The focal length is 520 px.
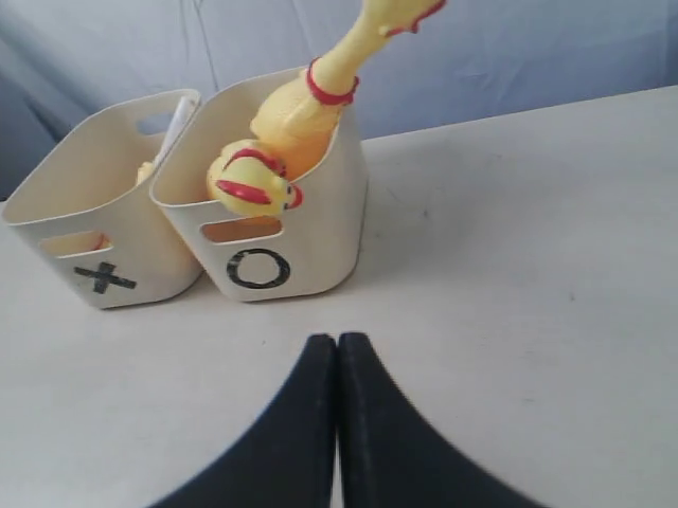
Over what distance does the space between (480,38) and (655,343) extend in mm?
479

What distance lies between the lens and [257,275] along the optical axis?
1.653 ft

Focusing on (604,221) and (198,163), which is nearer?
(604,221)

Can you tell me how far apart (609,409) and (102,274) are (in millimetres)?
478

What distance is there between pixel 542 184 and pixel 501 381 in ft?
0.797

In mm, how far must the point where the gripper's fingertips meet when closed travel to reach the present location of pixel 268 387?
360

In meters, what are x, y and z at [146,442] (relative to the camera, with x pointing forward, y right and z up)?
(0.454, -0.164, -0.180)

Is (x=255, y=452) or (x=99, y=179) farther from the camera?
(x=99, y=179)

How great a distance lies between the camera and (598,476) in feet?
1.101

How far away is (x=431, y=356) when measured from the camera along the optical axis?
43.6 cm

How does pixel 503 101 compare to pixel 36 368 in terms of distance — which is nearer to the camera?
pixel 36 368

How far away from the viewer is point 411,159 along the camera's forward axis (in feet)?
2.166

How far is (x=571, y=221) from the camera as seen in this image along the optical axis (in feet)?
1.656

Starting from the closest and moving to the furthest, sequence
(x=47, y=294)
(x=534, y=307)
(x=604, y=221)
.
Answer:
(x=534, y=307), (x=604, y=221), (x=47, y=294)

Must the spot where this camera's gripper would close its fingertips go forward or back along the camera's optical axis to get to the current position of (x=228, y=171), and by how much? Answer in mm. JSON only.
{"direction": "forward", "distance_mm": 225}

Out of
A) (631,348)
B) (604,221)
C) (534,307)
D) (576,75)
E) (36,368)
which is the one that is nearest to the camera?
(631,348)

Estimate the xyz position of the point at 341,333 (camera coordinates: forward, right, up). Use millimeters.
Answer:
(474, 4, -91)

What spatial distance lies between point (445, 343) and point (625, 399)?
135mm

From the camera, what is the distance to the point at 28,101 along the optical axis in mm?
1009

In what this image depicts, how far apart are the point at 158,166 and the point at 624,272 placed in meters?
0.437

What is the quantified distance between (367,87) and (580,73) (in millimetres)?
298

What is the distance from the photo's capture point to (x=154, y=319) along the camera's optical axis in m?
0.571

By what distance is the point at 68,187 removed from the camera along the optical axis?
62.9 cm

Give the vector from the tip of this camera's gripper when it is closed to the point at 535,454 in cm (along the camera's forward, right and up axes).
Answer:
(23.6, 13.4, -11.7)

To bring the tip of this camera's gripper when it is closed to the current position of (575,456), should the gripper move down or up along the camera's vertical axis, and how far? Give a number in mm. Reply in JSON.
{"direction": "down", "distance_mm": 115}

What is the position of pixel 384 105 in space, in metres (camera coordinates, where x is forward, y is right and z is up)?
(0.814, 0.072, 0.201)

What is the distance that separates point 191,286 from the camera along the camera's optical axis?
0.594 meters
